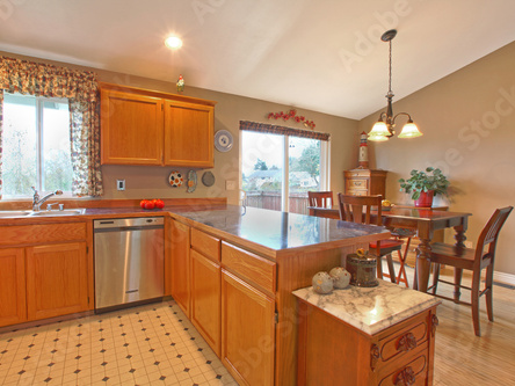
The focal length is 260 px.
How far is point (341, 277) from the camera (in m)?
1.19
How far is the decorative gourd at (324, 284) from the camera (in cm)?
112.2
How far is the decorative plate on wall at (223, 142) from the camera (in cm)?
343.0
